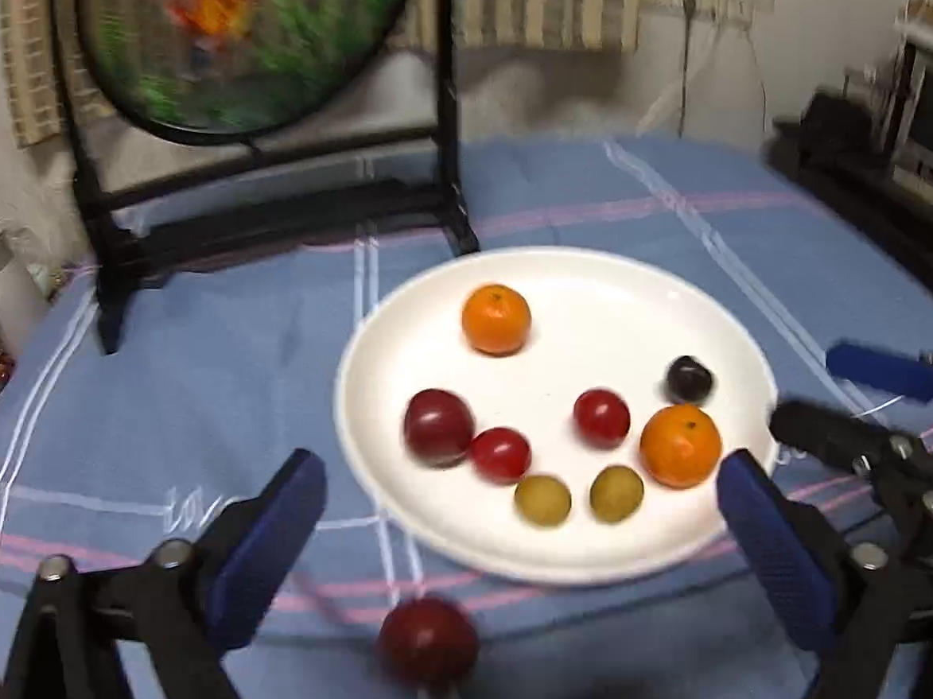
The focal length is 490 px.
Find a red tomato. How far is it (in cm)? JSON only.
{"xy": [499, 452], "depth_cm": 23.2}
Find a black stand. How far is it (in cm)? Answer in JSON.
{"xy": [132, 262], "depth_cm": 35.2}
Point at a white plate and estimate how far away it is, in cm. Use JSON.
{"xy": [609, 320], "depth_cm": 34.7}
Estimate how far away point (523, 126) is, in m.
1.080
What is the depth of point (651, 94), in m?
1.088
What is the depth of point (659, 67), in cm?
105.4
